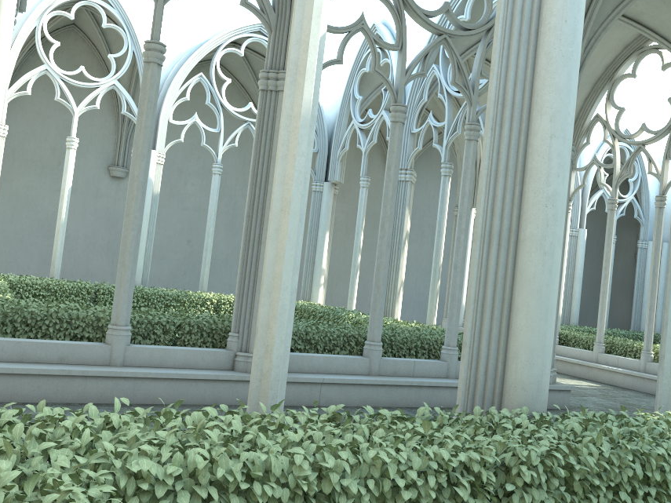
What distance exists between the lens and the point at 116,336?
7.85 m

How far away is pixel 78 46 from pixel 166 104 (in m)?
5.02

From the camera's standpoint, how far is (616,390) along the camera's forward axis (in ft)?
44.7

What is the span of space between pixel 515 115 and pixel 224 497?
3.01 m

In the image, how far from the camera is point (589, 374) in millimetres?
15089

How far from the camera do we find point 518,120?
4459 mm

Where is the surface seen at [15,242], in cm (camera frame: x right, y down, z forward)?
(-858, -23, 1900)

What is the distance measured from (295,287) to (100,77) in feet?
58.9

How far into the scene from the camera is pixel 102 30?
60.9 feet

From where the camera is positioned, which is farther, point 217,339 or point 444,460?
point 217,339

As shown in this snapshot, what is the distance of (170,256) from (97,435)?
18.5m

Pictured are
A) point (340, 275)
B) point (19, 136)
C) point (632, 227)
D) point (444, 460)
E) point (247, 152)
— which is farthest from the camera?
point (632, 227)

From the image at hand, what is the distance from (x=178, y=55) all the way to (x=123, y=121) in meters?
3.58

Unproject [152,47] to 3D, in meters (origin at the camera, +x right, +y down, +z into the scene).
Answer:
(-2.08, -2.32, 7.99)

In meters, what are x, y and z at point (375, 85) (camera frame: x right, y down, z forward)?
(1.03, -4.28, 17.86)

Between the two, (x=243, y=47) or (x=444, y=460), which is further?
(x=243, y=47)

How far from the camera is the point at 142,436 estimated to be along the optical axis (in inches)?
111

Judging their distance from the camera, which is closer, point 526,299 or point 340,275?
point 526,299

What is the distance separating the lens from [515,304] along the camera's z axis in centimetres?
436

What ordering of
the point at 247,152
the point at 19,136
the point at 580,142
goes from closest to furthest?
the point at 580,142 < the point at 19,136 < the point at 247,152

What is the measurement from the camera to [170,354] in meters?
8.15

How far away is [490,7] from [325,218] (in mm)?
8701

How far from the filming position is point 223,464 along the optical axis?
257 cm
